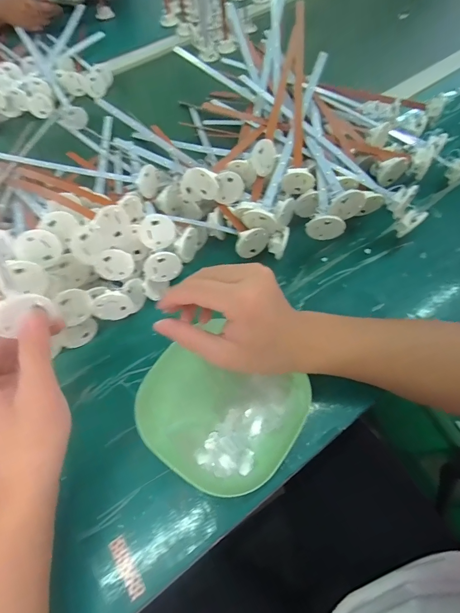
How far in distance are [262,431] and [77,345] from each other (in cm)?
21.4

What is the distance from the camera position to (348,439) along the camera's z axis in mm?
578

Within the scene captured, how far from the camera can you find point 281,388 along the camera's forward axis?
32.9cm

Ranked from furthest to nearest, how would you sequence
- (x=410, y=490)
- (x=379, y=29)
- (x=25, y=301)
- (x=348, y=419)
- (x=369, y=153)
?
(x=379, y=29) > (x=410, y=490) > (x=369, y=153) > (x=348, y=419) > (x=25, y=301)

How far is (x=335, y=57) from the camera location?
1.17 meters

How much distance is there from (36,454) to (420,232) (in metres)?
0.46

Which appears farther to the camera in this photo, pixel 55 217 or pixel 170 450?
pixel 55 217

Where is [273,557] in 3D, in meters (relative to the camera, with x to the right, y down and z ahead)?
(0.071, 0.409, 0.559)

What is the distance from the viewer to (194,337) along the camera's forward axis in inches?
10.37

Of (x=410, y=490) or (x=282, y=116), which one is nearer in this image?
(x=282, y=116)

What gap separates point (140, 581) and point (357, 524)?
41.6cm

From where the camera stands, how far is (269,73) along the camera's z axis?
0.47m

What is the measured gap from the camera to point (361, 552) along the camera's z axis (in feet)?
1.77

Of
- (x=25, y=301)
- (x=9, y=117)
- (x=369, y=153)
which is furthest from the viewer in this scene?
(x=9, y=117)

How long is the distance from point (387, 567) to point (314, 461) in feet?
0.57

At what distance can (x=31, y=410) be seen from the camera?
0.728 ft

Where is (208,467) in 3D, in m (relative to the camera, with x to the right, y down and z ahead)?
(-0.019, 0.139, 0.296)

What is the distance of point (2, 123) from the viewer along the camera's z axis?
617mm

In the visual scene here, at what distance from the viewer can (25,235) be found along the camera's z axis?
311mm

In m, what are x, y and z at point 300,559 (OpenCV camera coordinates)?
(0.115, 0.410, 0.555)

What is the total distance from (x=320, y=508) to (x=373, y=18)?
4.203 ft

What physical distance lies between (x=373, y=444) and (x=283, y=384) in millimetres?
334

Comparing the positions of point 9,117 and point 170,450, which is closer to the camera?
point 170,450
